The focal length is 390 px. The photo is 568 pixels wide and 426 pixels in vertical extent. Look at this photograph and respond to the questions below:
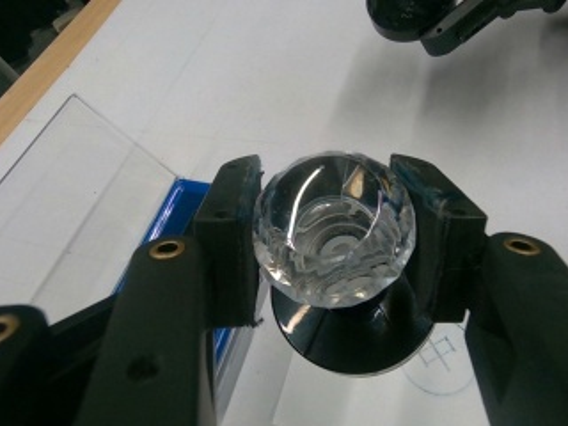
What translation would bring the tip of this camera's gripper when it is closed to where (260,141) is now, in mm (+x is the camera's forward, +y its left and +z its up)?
(198, 29, 52)

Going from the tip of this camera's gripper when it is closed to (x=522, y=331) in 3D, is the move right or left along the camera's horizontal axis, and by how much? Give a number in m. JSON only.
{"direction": "right", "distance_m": 0.027}

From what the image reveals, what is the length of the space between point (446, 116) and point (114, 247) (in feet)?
0.850

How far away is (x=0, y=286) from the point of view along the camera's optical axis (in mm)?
211

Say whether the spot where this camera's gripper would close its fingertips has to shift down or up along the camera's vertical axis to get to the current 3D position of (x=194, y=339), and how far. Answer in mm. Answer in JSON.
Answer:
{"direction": "down", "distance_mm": 23}

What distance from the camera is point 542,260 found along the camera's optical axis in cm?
7.0

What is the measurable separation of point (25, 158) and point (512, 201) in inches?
11.02

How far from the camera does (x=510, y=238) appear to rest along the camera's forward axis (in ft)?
0.254

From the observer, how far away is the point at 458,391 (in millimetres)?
184

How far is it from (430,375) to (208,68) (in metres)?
0.321

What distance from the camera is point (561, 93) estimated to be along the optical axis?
0.259m

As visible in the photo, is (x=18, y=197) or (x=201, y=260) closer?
(x=201, y=260)

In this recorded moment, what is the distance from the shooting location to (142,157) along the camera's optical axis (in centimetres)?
32.8

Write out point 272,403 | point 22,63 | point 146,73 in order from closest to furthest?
point 272,403
point 146,73
point 22,63

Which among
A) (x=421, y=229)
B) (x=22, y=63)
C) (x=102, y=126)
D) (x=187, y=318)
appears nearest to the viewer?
(x=187, y=318)

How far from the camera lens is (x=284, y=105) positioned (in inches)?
12.58

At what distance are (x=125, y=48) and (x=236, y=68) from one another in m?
0.149

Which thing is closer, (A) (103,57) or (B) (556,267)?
(B) (556,267)

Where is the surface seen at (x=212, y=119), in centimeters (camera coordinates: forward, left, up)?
(33.2, 6.1, 7.9)

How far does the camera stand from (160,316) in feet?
0.203

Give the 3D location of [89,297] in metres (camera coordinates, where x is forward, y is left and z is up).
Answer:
(0.267, 0.131, -0.057)

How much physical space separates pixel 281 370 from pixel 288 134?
0.570 ft

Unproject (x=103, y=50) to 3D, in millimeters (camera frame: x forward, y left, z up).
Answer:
(433, 197, 179)

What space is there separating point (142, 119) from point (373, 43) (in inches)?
8.54

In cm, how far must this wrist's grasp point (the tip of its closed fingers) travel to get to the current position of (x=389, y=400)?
13.6

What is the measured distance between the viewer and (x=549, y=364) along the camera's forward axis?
5.1cm

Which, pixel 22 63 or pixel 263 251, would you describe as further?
pixel 22 63
